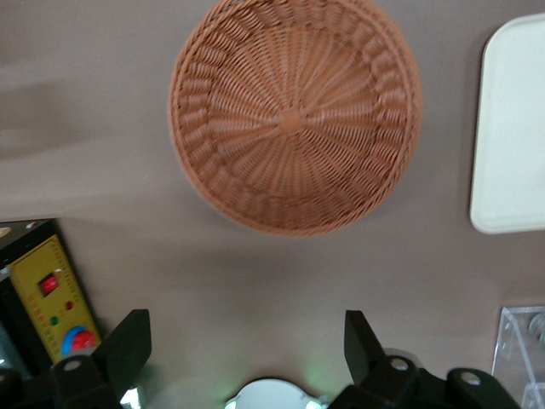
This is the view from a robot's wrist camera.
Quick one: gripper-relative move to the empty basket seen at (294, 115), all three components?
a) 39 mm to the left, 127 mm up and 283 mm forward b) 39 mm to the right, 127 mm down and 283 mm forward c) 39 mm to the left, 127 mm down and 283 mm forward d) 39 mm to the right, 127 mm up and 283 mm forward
d)
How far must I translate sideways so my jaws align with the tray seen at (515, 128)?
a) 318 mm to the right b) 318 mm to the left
a)
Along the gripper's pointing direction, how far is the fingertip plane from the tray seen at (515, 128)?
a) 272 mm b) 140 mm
a)
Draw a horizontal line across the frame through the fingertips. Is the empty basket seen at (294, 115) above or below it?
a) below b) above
b)
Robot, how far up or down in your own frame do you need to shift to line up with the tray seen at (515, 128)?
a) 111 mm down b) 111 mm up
b)
